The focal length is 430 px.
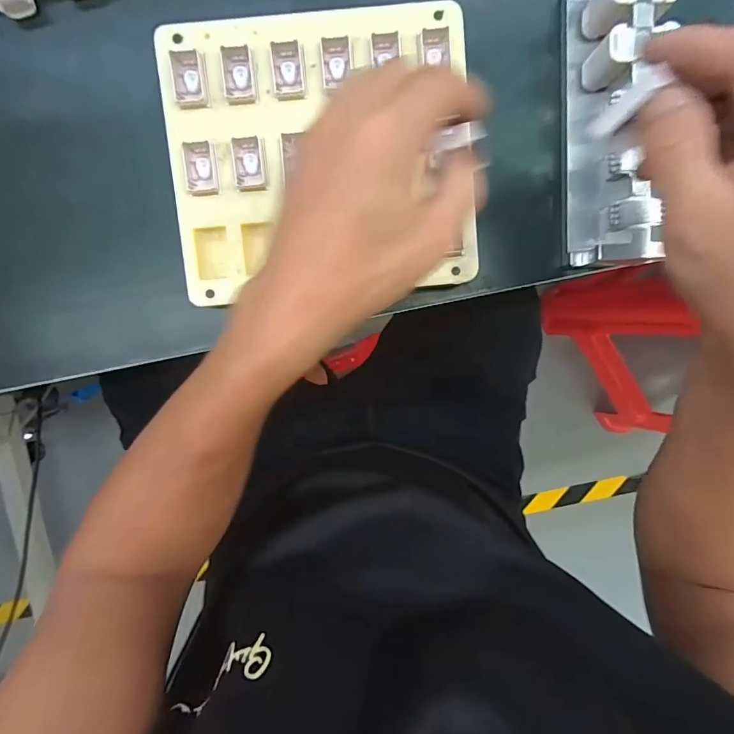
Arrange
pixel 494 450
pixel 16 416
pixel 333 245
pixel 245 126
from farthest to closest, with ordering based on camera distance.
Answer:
pixel 16 416, pixel 494 450, pixel 245 126, pixel 333 245

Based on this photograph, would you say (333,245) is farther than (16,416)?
No

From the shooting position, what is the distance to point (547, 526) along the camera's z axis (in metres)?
1.097

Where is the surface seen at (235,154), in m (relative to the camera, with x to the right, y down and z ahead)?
(-0.087, -0.140, 0.284)

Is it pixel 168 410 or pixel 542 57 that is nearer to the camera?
pixel 168 410

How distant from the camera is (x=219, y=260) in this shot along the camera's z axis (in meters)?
0.296

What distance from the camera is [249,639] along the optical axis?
8.52 inches

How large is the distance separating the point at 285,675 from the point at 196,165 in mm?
302

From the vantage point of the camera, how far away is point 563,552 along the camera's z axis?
1072 millimetres

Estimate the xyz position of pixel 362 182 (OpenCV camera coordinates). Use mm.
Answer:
(-2, -73, 170)

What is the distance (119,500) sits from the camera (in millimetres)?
245

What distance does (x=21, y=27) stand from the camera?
30.1 centimetres

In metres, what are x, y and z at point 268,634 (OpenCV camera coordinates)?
(-0.051, 0.138, 0.223)

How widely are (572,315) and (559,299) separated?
0.049m

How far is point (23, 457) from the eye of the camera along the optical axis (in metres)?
0.950

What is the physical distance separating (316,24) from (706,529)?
401mm

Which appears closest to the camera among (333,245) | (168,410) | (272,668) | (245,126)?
(333,245)

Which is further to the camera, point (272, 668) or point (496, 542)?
point (496, 542)

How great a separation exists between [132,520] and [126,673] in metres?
0.070

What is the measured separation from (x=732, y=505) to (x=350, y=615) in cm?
23.0

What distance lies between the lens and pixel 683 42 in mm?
178

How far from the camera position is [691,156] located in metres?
0.182

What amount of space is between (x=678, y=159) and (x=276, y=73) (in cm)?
23.9
